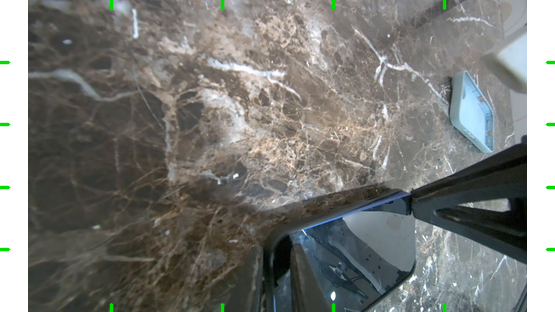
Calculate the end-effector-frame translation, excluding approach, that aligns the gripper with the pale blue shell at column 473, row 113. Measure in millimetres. right 316 millimeters, then up 19 millimeters
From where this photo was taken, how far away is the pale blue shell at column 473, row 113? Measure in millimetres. 276 millimeters
